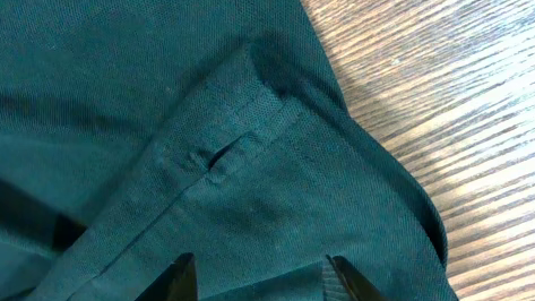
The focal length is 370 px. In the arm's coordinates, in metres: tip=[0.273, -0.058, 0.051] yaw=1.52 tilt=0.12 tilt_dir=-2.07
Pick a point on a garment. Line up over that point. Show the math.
Garment: at (137, 136)
Going straight down, the gripper lands at: (284, 170)
Gap right in the picture ≈ -0.065 m
Gap up in the picture ≈ 0.009 m
Picture right, in the arm's axes = (cos(yaw), sin(yaw)) = (cos(1.52), sin(1.52)) = (0.051, 0.999)
Picture up, in the arm's axes = (-sin(yaw), cos(yaw)) = (-0.999, 0.051)
Move = gap right × picture right + gap up × picture up = -0.065 × (0.051, 0.999) + 0.009 × (-0.999, 0.051) = (-0.012, -0.064) m
New position = tip + move = (0.273, -0.058) + (-0.012, -0.064) = (0.261, -0.122) m
Distance to move = √((-0.012)² + (-0.064)²) = 0.065 m
Lined up before the move (within 0.02 m)? 0.065 ≥ 0.02, so no
